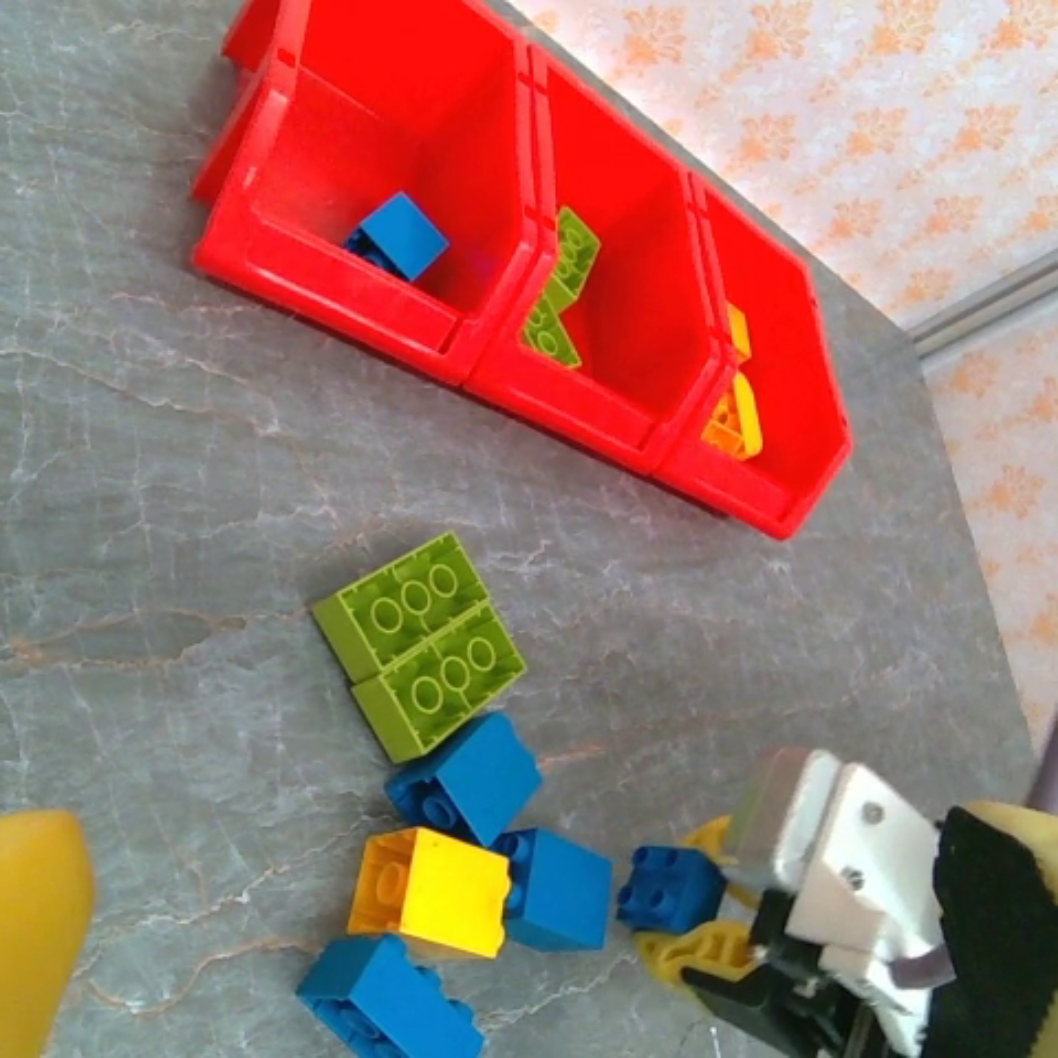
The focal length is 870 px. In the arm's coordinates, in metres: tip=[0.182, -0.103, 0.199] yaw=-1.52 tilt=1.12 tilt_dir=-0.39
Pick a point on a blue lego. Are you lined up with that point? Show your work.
Blue lego: at (466, 792)
Where the gripper would land if lowered vertically: (18, 937)
Gap right in the picture ≈ 0.121 m
Gap up in the picture ≈ 0.049 m
Picture right, in the arm's axes = (cos(yaw), sin(yaw)) = (cos(-1.52), sin(-1.52)) = (0.051, -0.999)
Picture up, in the arm's axes = (-sin(yaw), cos(yaw)) = (0.999, 0.051)
Move = gap right × picture right + gap up × picture up = 0.121 × (0.051, -0.999) + 0.049 × (0.999, 0.051) = (0.055, -0.118) m
New position = tip + move = (0.182, -0.103) + (0.055, -0.118) = (0.237, -0.221) m
Length of the move = √(0.055² + (-0.118)²) = 0.130 m
Lined up (within 0.02 m)? 0.130 ≥ 0.02, so no
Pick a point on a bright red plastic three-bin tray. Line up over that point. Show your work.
Bright red plastic three-bin tray: at (371, 100)
Where the gripper would land if lowered vertically: (18, 937)
Gap right in the picture ≈ 0.067 m
Gap up in the picture ≈ 0.386 m
Picture right, in the arm's axes = (cos(yaw), sin(yaw)) = (cos(-1.52), sin(-1.52)) = (0.051, -0.999)
Picture up, in the arm's axes = (-sin(yaw), cos(yaw)) = (0.999, 0.051)
Move = gap right × picture right + gap up × picture up = 0.067 × (0.051, -0.999) + 0.386 × (0.999, 0.051) = (0.389, -0.047) m
New position = tip + move = (0.182, -0.103) + (0.389, -0.047) = (0.571, -0.150) m
Length of the move = √(0.389² + (-0.047)²) = 0.392 m
Lined up before moving (within 0.02 m)? 0.392 ≥ 0.02, so no
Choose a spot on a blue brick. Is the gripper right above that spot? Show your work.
Blue brick: at (558, 902)
Where the gripper would land if lowered vertically: (18, 937)
Gap right in the picture ≈ 0.163 m
Gap up in the picture ≈ 0.017 m
Picture right, in the arm's axes = (cos(yaw), sin(yaw)) = (cos(-1.52), sin(-1.52)) = (0.051, -0.999)
Picture up, in the arm's axes = (-sin(yaw), cos(yaw)) = (0.999, 0.051)
Move = gap right × picture right + gap up × picture up = 0.163 × (0.051, -0.999) + 0.017 × (0.999, 0.051) = (0.025, -0.162) m
New position = tip + move = (0.182, -0.103) + (0.025, -0.162) = (0.207, -0.265) m
Length of the move = √(0.025² + (-0.162)²) = 0.164 m
Lined up (within 0.02 m)? 0.164 ≥ 0.02, so no
